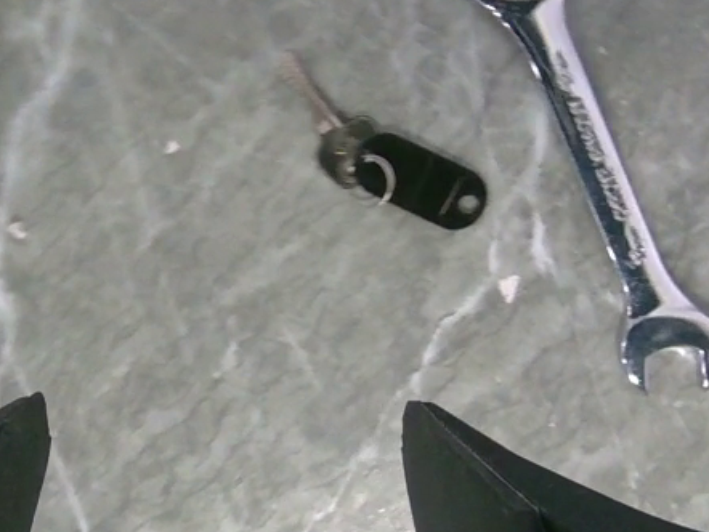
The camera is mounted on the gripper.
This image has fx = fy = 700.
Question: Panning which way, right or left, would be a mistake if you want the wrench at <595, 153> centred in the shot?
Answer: Left

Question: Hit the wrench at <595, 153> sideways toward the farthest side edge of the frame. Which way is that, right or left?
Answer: Left

